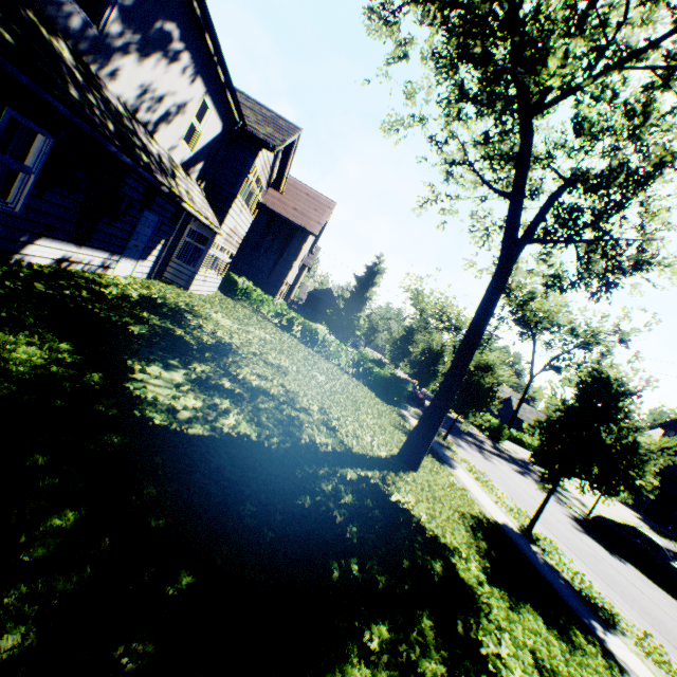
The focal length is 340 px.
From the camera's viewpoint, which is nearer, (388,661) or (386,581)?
(388,661)

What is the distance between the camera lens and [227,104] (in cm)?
1160

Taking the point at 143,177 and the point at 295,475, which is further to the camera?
the point at 143,177

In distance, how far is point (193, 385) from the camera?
20.2 ft

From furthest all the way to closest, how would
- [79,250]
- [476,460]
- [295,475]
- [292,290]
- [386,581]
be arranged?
[292,290]
[476,460]
[79,250]
[295,475]
[386,581]

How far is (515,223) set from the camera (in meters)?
10.8

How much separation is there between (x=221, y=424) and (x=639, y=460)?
44.4 ft

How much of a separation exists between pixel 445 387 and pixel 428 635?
7889 mm

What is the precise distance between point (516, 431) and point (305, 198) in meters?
43.5

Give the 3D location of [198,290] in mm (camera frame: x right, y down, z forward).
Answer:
(-6204, -2131, 14984)

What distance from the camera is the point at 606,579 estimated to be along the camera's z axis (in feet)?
40.4

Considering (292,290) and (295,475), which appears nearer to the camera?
(295,475)

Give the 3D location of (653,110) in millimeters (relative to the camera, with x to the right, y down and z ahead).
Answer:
(9181, -6650, 9875)

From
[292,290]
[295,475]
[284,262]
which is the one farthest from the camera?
[292,290]

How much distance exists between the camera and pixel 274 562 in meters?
3.49

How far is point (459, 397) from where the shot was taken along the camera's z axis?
20281 mm

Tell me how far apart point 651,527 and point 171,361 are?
38337 mm

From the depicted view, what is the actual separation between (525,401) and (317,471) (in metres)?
76.5

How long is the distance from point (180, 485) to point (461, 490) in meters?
11.9

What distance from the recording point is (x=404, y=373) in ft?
221

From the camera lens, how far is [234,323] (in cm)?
1427

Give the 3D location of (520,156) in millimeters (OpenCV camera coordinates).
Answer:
(5681, -5681, 10539)

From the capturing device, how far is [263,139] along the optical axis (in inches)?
512
